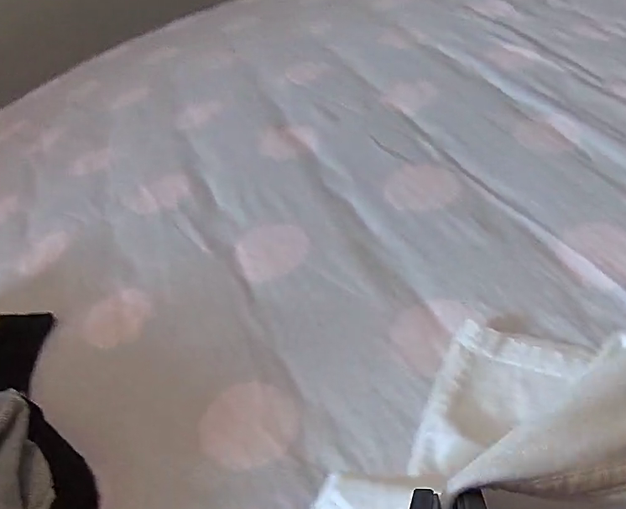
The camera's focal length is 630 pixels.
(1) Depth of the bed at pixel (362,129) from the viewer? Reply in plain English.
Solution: The camera is 669 millimetres from the bed at pixel (362,129).
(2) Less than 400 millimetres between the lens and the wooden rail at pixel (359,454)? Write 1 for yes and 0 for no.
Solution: I can't tell, because I don't see any wooden rail.
